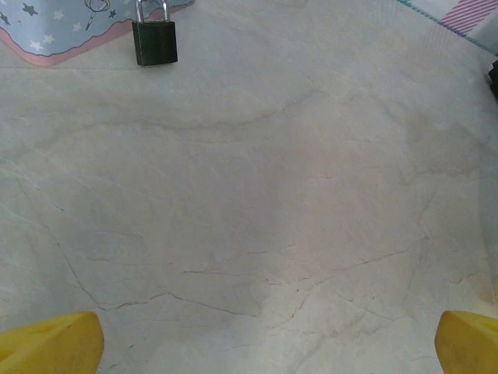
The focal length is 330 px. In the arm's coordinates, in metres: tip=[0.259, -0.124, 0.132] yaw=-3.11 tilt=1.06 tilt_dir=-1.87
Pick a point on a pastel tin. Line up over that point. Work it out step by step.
Pastel tin: pixel (59, 30)
Going straight down, the gripper lands at: (164, 360)
Error right in the picture: about -0.097 m
Error up in the picture: about 0.174 m
Picture right, in the arm's axes = (cos(yaw), sin(yaw)) = (cos(-3.11), sin(-3.11)) = (-1.000, -0.032)
Picture up, in the arm's axes = (-sin(yaw), cos(yaw)) = (0.032, -1.000)
Move = error right * picture right + error up * picture up = -0.097 * (-1.000, -0.032) + 0.174 * (0.032, -1.000) = (0.103, -0.171) m
Target = tip + move = (0.259, -0.124) + (0.103, -0.171) = (0.362, -0.295) m
Length of the move = sqrt(0.103^2 + (-0.171)^2) = 0.200 m
Lined up already (within 0.02 m)? 0.200 >= 0.02, so no
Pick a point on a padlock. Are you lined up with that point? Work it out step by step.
Padlock: pixel (154, 43)
Going straight down, the gripper lands at: (164, 360)
Error right in the picture: about -0.044 m
Error up in the picture: about 0.204 m
Picture right, in the arm's axes = (cos(yaw), sin(yaw)) = (cos(-3.11), sin(-3.11)) = (-1.000, -0.032)
Picture up, in the arm's axes = (-sin(yaw), cos(yaw)) = (0.032, -1.000)
Move = error right * picture right + error up * picture up = -0.044 * (-1.000, -0.032) + 0.204 * (0.032, -1.000) = (0.051, -0.203) m
Target = tip + move = (0.259, -0.124) + (0.051, -0.203) = (0.310, -0.327) m
Length of the move = sqrt(0.051^2 + (-0.203)^2) = 0.209 m
Lined up (within 0.02 m)? 0.209 >= 0.02, so no
